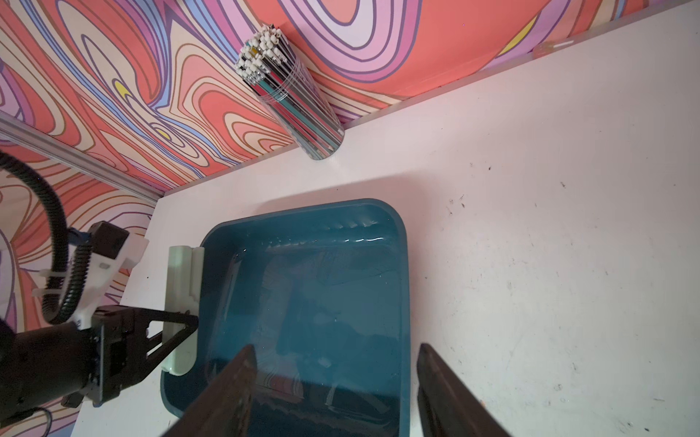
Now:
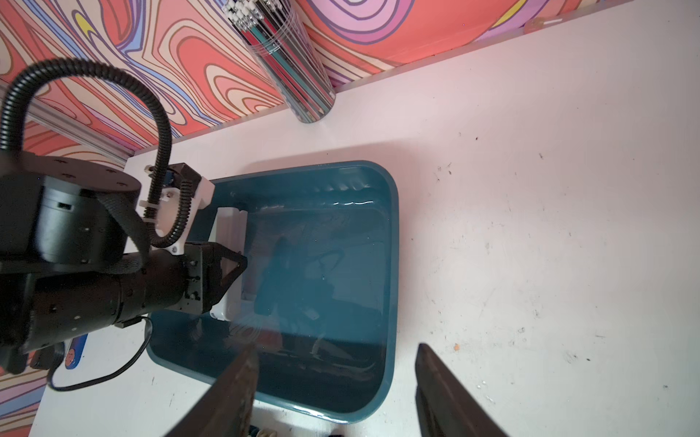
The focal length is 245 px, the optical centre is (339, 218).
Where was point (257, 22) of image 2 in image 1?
[264, 76]
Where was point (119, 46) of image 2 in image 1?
[150, 104]
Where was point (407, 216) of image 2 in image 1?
[420, 253]
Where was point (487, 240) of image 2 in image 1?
[509, 279]
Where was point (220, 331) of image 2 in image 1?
hidden
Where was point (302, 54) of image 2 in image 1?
[308, 99]
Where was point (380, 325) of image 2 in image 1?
[396, 374]
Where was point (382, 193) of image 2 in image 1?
[391, 229]
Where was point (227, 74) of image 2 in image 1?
[243, 119]
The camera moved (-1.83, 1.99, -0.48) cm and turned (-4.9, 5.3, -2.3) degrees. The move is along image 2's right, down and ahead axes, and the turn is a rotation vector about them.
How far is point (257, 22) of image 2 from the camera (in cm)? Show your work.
Match in image 1: (264, 76)
Lens distortion: small, but non-square pixels can throw off triangulation
Estimated depth ≈ 30.3 cm
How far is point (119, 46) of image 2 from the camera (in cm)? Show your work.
Match in image 1: (150, 104)
Lens distortion: small, but non-square pixels can throw off triangulation
Estimated depth ≈ 44.5 cm
